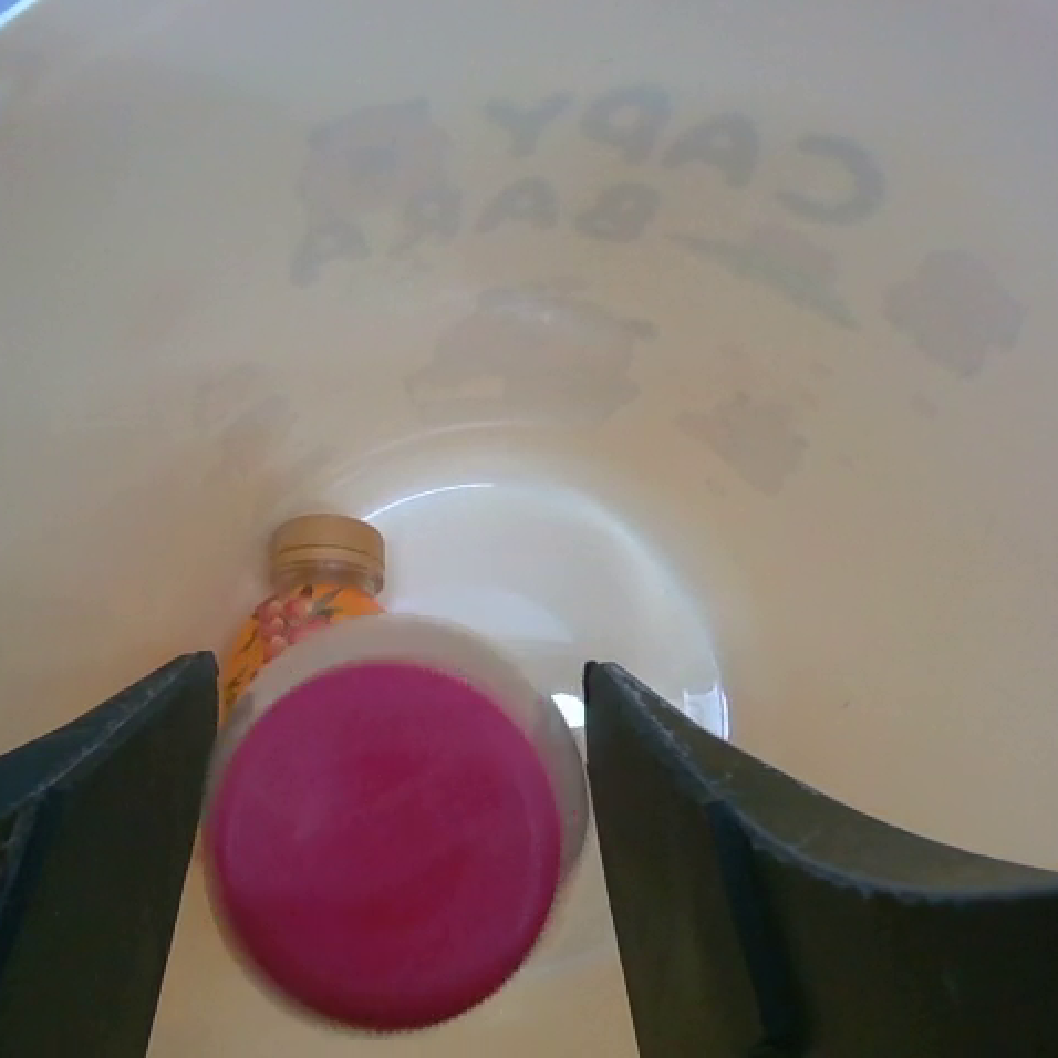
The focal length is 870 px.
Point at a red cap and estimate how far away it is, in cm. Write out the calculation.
Position in the image: (384, 824)
Opposite edges: (263, 715), (508, 977)
Size in pixels = √((508 − 263)² + (977 − 715)²) = 359 px
Physical size ≈ 4.7 cm
Depth = focal length × physical size / size in pixels = 870 × 4.7 / 359 = 11.4 cm
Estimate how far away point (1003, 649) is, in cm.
19.7
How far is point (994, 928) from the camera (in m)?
0.044
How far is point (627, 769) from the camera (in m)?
0.115
